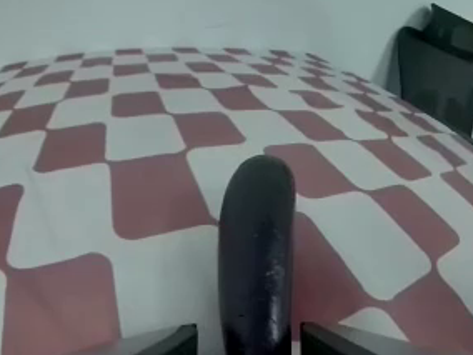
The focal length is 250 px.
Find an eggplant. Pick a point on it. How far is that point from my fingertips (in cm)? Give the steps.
Where the fingertips would meet: pixel (267, 315), depth ≈ 11.0 cm
Eggplant: pixel (257, 339), depth ≈ 8.8 cm
Ahead = object depth − fingertip depth = 8.8 − 11.0 = -2.2 cm
Right of the fingertips ≈ -0.5 cm
Down from the fingertips ≈ -0.1 cm
Total distance = √(ahead² + right² + down²) = √((-2.2)² + (-0.5)² + (-0.1)²) = 2.3 cm
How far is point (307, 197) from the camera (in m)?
0.198
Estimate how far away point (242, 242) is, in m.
0.102
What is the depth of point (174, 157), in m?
0.212
